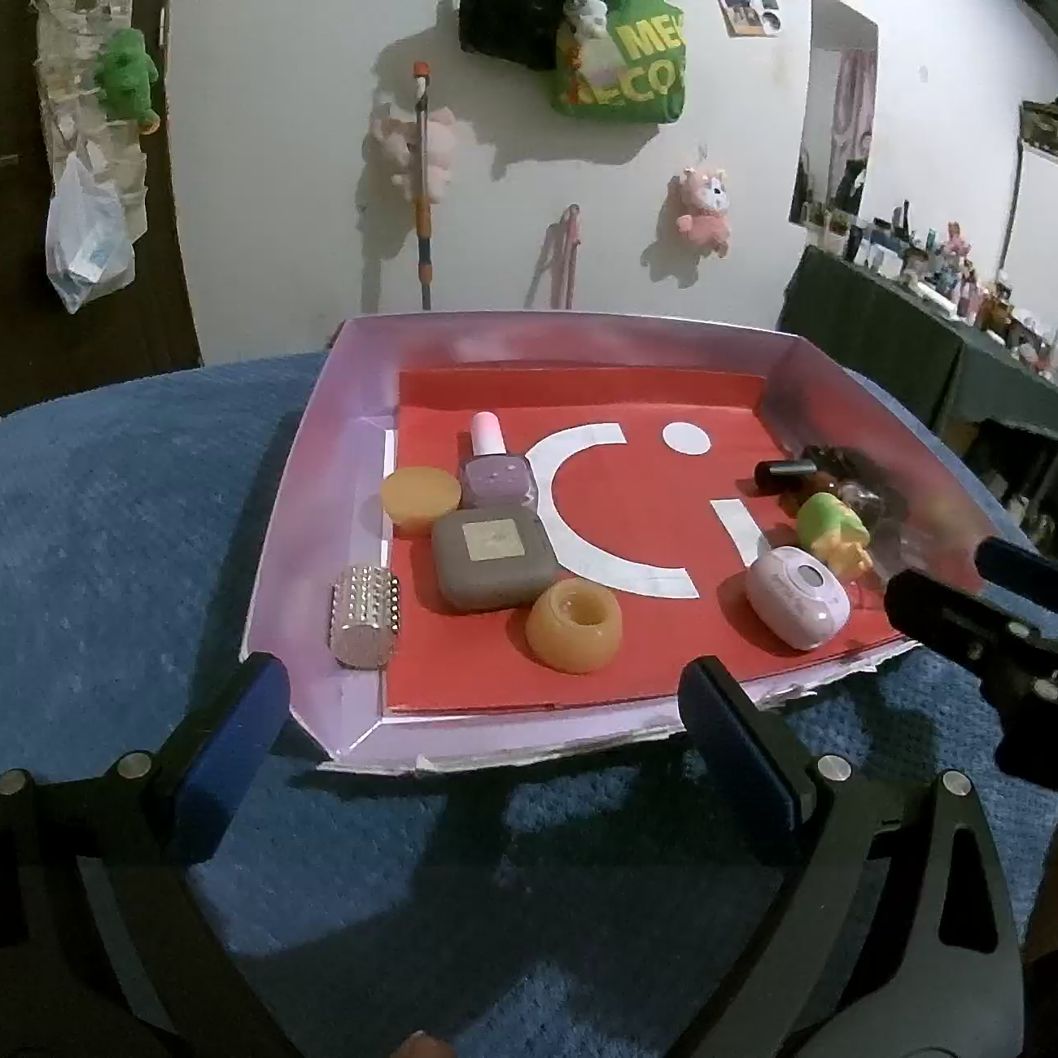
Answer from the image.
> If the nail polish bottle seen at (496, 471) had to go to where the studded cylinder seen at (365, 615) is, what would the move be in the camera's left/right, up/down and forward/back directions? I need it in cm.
left: 4.6 centimeters, down: 5.5 centimeters, back: 7.3 centimeters
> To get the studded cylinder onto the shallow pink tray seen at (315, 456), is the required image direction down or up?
up
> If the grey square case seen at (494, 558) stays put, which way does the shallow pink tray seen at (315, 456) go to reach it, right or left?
right
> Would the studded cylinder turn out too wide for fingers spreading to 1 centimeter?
yep
